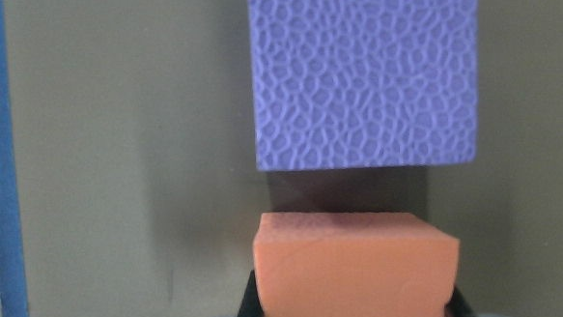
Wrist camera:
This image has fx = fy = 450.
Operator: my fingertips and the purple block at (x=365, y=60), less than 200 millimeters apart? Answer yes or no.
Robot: yes
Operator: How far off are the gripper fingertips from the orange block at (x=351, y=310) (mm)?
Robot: 32
